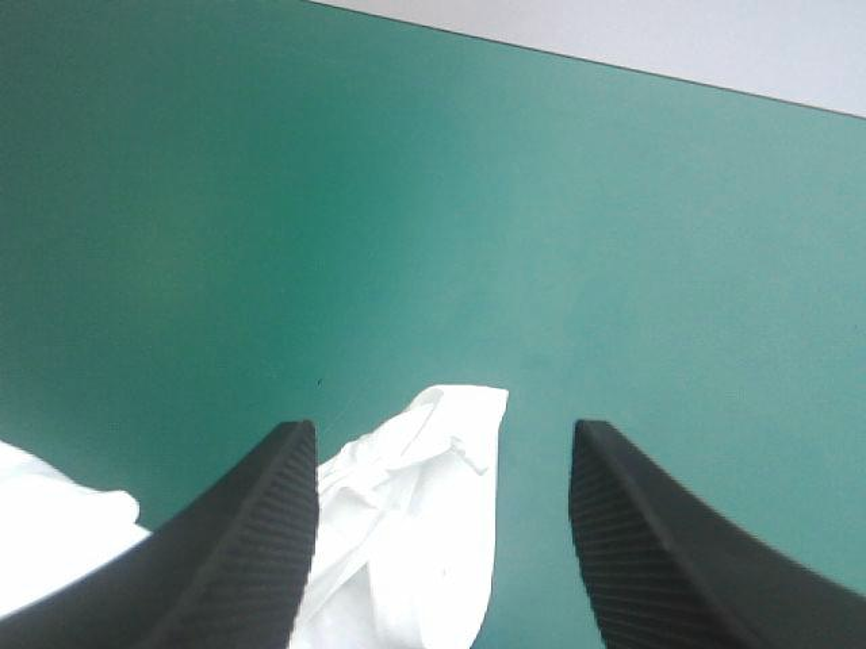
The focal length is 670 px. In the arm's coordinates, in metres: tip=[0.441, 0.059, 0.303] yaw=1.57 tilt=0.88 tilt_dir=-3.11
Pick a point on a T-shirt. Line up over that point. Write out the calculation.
T-shirt: pixel (421, 540)
Going straight down, the gripper lands at: (445, 590)
Error right in the image ~ -0.011 m
Error up in the image ~ 0.021 m
Image right, in the arm's axes = (cos(yaw), sin(yaw)) = (cos(1.57), sin(1.57)) = (0.001, 1.000)
Image up, in the arm's axes = (-sin(yaw), cos(yaw)) = (-1.000, 0.001)
Move = error right * image right + error up * image up = -0.011 * (0.001, 1.000) + 0.021 * (-1.000, 0.001) = (-0.021, -0.011) m
Target = tip + move = (0.441, 0.059) + (-0.021, -0.011) = (0.420, 0.048) m
Length of the move = sqrt((-0.021)**2 + (-0.011)**2) = 0.024 m
Lined up already (within 0.02 m)? 0.024 >= 0.02, so no
